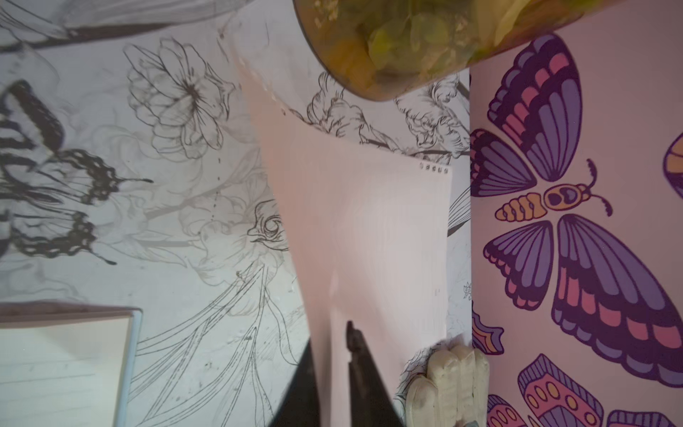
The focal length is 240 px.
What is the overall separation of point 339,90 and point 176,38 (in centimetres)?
11.4

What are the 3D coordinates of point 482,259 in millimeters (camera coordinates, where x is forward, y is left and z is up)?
(327, -201, -63)

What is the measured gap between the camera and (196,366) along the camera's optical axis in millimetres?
152

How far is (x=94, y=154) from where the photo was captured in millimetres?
126

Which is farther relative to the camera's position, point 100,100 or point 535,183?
point 535,183

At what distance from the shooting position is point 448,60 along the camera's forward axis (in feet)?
0.505

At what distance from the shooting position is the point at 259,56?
0.167 m

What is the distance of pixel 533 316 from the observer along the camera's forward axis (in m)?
0.281

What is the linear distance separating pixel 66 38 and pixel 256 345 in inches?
7.64

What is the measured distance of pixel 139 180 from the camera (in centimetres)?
13.6

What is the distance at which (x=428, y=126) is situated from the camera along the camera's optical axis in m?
0.254

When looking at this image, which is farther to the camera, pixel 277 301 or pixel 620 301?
pixel 620 301

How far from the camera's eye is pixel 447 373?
0.253 m

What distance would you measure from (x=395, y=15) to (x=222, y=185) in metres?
0.150

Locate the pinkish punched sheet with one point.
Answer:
[369,239]

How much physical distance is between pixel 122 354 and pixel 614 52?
17.19 inches

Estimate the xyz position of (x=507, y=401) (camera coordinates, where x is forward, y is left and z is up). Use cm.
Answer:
(31.2, -22.5, -23.3)

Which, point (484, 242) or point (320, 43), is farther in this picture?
point (484, 242)
